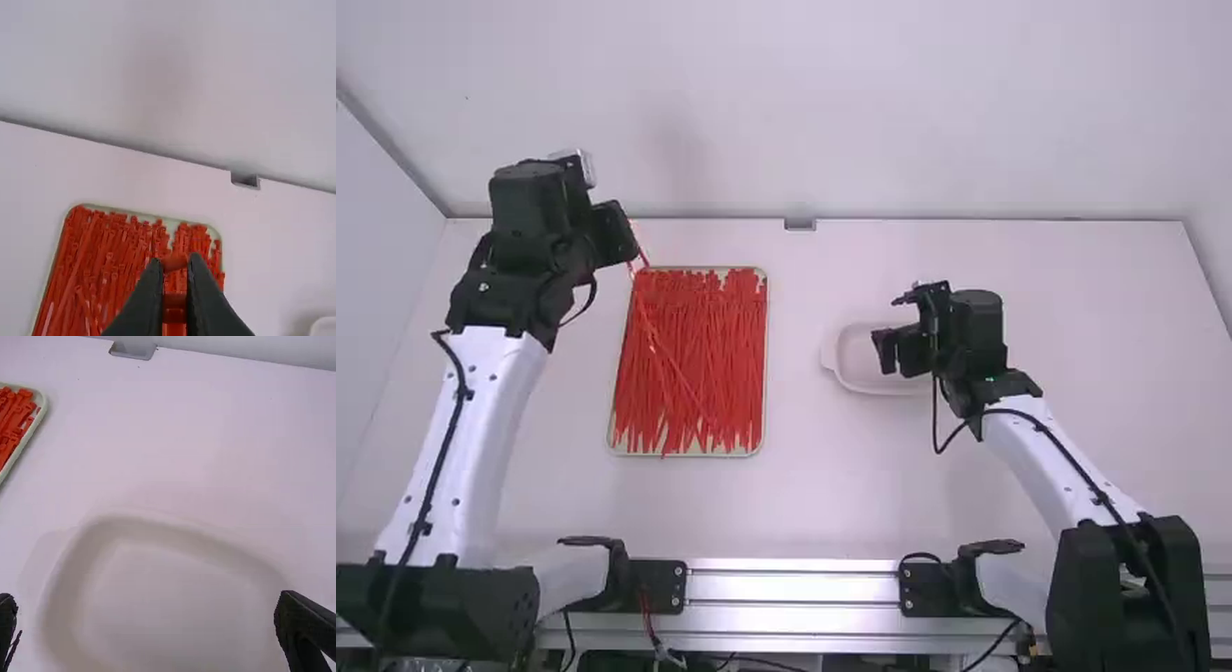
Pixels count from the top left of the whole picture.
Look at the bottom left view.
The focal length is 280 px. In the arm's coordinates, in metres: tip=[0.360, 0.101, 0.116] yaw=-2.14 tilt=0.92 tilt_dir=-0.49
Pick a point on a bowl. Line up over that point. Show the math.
Bowl: pixel (166, 595)
Going straight down, the gripper lands at: (167, 628)
Offset right in the image ≈ 0.001 m
Offset up in the image ≈ 0.027 m
Image right, in the arm's axes = (cos(yaw), sin(yaw)) = (cos(-2.14), sin(-2.14)) = (-0.539, -0.842)
Image up, in the arm's axes = (-sin(yaw), cos(yaw)) = (0.842, -0.539)
Move = offset right * image right + offset up * image up = 0.001 * (-0.539, -0.842) + 0.027 * (0.842, -0.539) = (0.022, -0.015) m
Goal = tip + move = (0.360, 0.101) + (0.022, -0.015) = (0.382, 0.086) m
Distance to move = sqrt(0.022^2 + (-0.015)^2) = 0.027 m
Lined up already (within 0.02 m)? 0.027 >= 0.02, so no
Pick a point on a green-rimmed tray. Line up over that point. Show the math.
Green-rimmed tray: pixel (41, 405)
Going straight down, the gripper lands at: (167, 628)
Offset right in the image ≈ -0.149 m
Offset up in the image ≈ 0.263 m
Image right, in the arm's axes = (cos(yaw), sin(yaw)) = (cos(-2.14), sin(-2.14)) = (-0.539, -0.842)
Image up, in the arm's axes = (-sin(yaw), cos(yaw)) = (0.842, -0.539)
Move = offset right * image right + offset up * image up = -0.149 * (-0.539, -0.842) + 0.263 * (0.842, -0.539) = (0.302, -0.016) m
Goal = tip + move = (0.360, 0.101) + (0.302, -0.016) = (0.662, 0.085) m
Distance to move = sqrt(0.302^2 + (-0.016)^2) = 0.302 m
Lined up already (within 0.02 m)? 0.302 >= 0.02, so no
